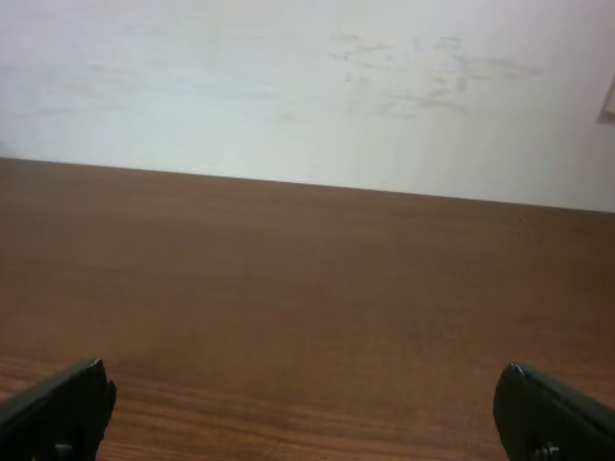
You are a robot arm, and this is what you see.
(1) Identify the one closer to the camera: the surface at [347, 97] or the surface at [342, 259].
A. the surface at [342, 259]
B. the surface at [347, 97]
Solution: A
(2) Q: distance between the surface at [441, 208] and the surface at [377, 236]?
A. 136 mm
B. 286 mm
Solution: A
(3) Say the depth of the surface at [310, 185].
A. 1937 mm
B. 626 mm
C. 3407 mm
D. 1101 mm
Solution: B
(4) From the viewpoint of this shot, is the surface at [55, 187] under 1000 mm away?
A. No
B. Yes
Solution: B
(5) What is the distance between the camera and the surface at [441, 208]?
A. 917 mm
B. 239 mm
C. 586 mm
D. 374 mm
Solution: C
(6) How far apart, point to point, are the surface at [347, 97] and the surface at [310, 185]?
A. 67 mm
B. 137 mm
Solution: B
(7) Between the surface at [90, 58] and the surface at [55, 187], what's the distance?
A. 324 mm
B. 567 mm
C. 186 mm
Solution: C
